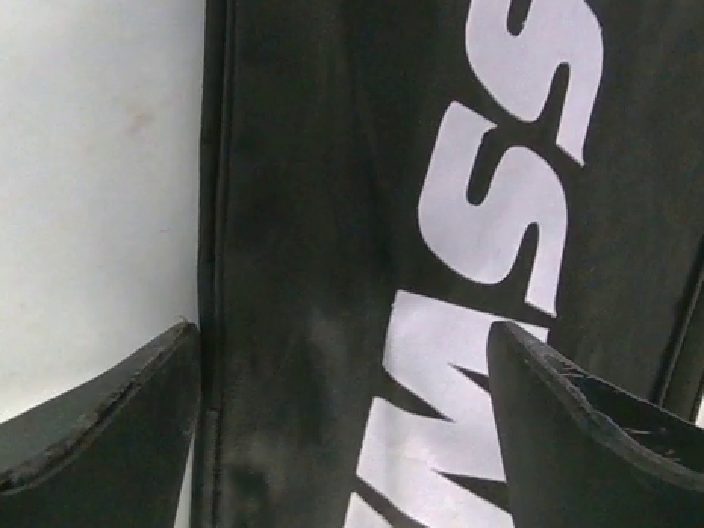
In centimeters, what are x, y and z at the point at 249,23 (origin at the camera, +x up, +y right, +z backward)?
(5.2, -2.2, -14.0)

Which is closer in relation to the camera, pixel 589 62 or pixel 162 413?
pixel 162 413

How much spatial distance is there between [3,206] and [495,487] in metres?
0.141

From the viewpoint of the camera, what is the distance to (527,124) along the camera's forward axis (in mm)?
169

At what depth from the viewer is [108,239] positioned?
0.468 ft

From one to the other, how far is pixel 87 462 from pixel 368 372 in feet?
0.293

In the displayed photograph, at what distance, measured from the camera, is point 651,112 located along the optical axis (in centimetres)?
18.5

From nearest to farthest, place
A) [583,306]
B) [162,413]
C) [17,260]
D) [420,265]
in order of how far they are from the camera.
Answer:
[162,413] < [17,260] < [420,265] < [583,306]

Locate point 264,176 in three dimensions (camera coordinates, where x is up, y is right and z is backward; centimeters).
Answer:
(2.0, -2.0, -14.6)

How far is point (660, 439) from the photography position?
3.23 inches

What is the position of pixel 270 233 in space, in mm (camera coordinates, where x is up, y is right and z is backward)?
(7, -19, -148)

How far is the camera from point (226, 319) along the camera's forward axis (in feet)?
0.484

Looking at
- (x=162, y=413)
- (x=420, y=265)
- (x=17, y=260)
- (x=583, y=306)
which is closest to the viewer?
(x=162, y=413)

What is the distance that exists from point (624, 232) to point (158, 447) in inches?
5.56

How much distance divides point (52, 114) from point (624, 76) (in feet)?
0.481

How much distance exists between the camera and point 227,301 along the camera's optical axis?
0.483 ft

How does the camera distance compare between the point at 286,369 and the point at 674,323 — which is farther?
the point at 674,323

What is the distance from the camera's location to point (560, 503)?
96 millimetres

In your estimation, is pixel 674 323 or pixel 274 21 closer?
pixel 274 21

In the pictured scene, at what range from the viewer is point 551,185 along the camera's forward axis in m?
0.175

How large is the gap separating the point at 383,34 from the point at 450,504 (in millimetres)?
122

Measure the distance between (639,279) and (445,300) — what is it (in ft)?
0.215

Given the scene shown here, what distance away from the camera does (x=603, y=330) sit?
0.620 feet
